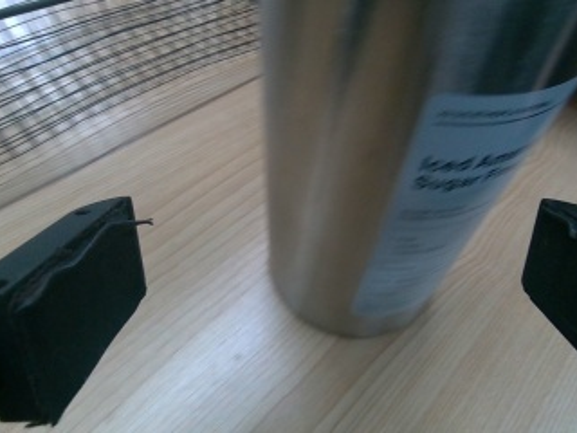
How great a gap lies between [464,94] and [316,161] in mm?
46

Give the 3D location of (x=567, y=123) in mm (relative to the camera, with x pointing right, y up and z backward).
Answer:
(213, 71, -287)

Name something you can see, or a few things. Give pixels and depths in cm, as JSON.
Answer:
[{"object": "canister", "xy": [377, 152], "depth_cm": 10.5}]

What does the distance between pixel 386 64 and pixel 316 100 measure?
0.074 feet

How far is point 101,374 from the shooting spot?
0.601ft

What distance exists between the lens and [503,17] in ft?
0.241

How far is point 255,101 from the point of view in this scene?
0.978ft

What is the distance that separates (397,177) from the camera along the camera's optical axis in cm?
10.9

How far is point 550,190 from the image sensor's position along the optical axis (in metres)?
0.246

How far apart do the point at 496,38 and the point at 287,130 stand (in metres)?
0.061

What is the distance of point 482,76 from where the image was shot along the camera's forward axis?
3.26 inches

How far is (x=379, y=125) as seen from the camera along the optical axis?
0.098 meters

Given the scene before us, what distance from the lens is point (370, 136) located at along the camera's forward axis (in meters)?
0.102

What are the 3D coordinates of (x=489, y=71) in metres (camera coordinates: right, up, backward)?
(0.043, 0.031, -0.082)
